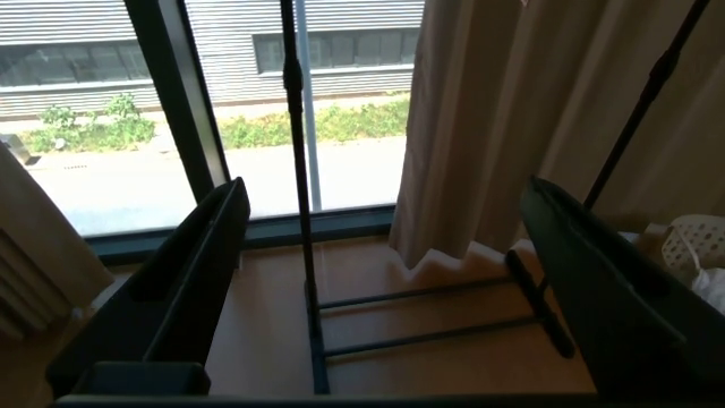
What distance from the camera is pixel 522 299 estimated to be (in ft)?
4.277

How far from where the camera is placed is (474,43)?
0.881m

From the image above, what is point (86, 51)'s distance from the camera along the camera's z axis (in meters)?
1.022

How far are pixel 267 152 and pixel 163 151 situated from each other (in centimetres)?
35.2

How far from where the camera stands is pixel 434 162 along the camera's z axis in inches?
41.44

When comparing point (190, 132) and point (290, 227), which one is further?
point (290, 227)

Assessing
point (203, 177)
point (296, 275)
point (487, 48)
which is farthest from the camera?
point (296, 275)

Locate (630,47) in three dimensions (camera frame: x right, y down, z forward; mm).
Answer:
(698, -402, 948)

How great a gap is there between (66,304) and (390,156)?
3.763 feet

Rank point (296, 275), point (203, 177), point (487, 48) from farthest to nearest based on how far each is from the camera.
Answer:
point (296, 275) → point (203, 177) → point (487, 48)

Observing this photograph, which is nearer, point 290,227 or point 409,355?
point 409,355

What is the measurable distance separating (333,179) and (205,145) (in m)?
0.476

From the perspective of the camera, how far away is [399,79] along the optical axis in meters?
1.168

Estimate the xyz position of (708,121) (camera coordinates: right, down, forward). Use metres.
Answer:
(1.073, -0.249, 1.132)

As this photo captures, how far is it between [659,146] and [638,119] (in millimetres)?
458

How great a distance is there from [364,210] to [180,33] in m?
0.876

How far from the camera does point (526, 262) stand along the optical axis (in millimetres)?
1418

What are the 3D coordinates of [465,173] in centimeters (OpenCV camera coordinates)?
(31.2, -8.6, 110.3)

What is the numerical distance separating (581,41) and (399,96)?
520mm

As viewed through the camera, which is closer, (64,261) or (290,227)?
(64,261)

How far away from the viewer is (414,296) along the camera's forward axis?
1305 mm

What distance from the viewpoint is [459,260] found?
133.5cm

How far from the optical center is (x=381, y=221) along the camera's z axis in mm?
1477
